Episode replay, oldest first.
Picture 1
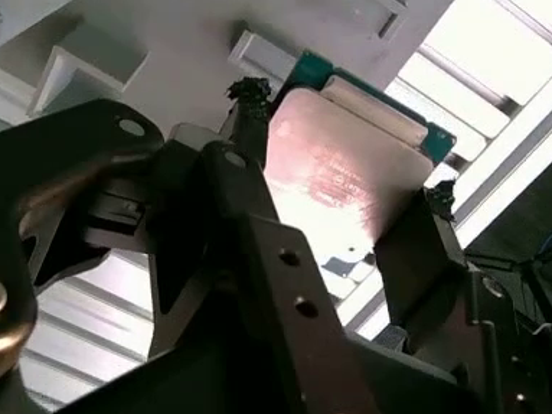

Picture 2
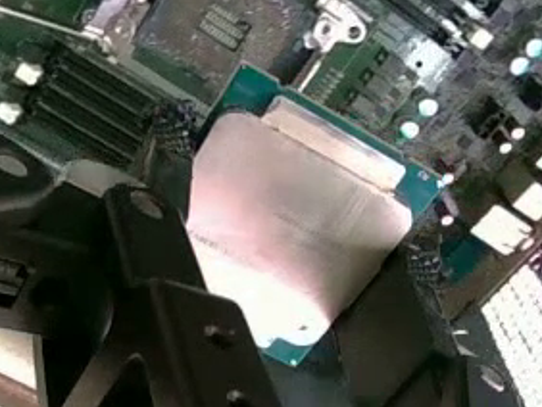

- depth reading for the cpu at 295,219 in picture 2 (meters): 0.147
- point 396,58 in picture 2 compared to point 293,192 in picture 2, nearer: point 293,192 in picture 2
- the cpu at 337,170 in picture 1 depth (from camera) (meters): 0.142
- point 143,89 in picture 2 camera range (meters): 0.335
